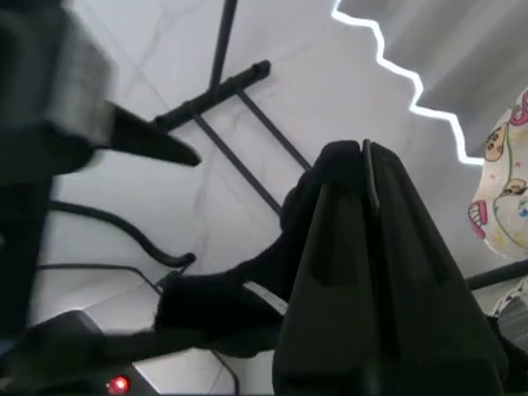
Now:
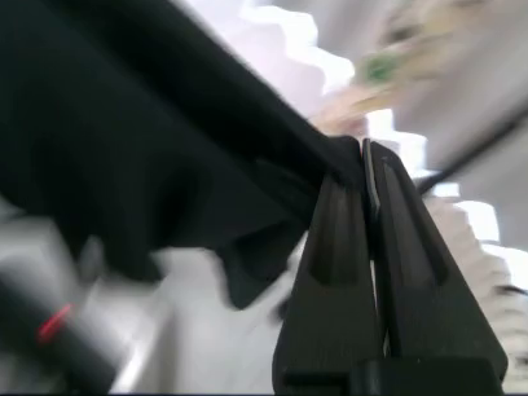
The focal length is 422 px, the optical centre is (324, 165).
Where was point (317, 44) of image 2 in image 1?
[388, 56]
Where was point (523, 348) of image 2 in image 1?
out of view
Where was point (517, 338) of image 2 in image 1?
out of view
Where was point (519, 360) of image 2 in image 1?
out of view
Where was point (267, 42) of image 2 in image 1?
[334, 52]
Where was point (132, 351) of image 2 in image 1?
out of view
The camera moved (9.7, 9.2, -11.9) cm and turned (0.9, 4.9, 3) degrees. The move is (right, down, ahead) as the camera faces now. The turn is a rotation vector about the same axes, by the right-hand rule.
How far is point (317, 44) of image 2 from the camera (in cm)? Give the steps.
Same point in image 1: (388, 56)
Lens distortion: small
Without the rotation = (388, 56) rotated by (-0.9, -4.9, -3) degrees = (346, 62)
Shift in x = 346 - 317 = 29 px
Pixels from centre = 346 - 324 = 22 px
Depth = (focal length · move right - pixels from centre · move ahead) / shift = (422 · 9.7 - 22 · (-11.9)) / 29 = (4093.4 - (-261.8)) / 29 = 4355.2 / 29 = 150.2 cm
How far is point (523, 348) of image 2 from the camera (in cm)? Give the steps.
Same point in image 1: out of view, so can't triangulate
Depth by eye ≈ 76.8 cm
